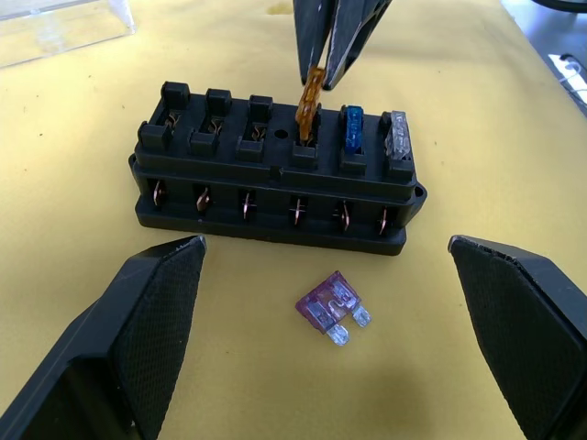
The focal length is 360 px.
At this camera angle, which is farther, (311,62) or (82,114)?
(82,114)

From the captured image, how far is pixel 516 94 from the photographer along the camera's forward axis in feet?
0.641

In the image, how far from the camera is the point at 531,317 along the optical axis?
6.5cm

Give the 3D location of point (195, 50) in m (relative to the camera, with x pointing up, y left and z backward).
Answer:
(0.094, 0.055, -0.202)

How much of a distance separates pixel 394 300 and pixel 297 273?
3.3 cm

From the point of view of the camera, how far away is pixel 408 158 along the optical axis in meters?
0.116

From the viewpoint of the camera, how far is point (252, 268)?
0.408 ft

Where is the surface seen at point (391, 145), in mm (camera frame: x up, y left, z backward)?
(24, -32, -119)

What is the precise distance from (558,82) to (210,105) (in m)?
0.202

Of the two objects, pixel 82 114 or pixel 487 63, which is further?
pixel 487 63

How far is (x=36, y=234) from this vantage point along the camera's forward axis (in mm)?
125

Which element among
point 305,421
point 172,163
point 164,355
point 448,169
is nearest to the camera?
point 164,355

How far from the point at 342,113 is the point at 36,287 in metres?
0.116

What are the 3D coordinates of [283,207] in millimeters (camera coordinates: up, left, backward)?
(4, 3, -122)

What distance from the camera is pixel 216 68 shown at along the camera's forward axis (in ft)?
0.633

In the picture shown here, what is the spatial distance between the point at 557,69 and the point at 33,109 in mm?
288

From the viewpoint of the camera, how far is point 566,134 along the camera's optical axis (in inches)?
6.98

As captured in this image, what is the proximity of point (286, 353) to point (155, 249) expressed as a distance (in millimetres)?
49

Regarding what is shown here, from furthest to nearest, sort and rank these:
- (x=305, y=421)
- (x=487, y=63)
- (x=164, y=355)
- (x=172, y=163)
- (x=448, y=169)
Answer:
(x=487, y=63)
(x=448, y=169)
(x=172, y=163)
(x=305, y=421)
(x=164, y=355)

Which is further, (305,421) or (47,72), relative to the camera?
(47,72)

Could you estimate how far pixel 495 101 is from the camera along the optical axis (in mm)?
190

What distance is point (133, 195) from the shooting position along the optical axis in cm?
13.9

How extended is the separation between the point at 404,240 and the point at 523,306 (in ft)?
0.190
